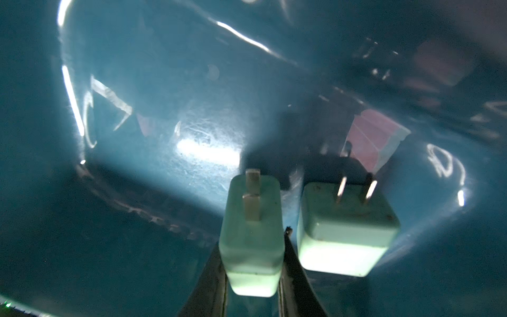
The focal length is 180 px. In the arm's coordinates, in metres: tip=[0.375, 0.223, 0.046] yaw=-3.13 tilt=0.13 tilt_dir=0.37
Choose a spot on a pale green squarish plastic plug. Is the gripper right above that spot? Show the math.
Pale green squarish plastic plug: pixel (250, 243)
Going straight down, the gripper lands at: (251, 257)
Error right in the picture ≈ 0.000 m
Error up in the picture ≈ 0.026 m
Picture right, in the arm's axes = (cos(yaw), sin(yaw)) = (cos(-3.13), sin(-3.13)) = (-1.000, -0.012)
Picture up, in the arm's axes = (-sin(yaw), cos(yaw)) = (0.012, -1.000)
Move = error right * picture right + error up * picture up = 0.000 * (-1.000, -0.012) + 0.026 * (0.012, -1.000) = (0.000, -0.026) m
New position = tip + move = (0.375, 0.223) + (0.000, -0.026) = (0.375, 0.197) m
Distance to move = sqrt(0.000^2 + (-0.026)^2) = 0.026 m
Lined up (within 0.02 m)? 0.026 >= 0.02, so no
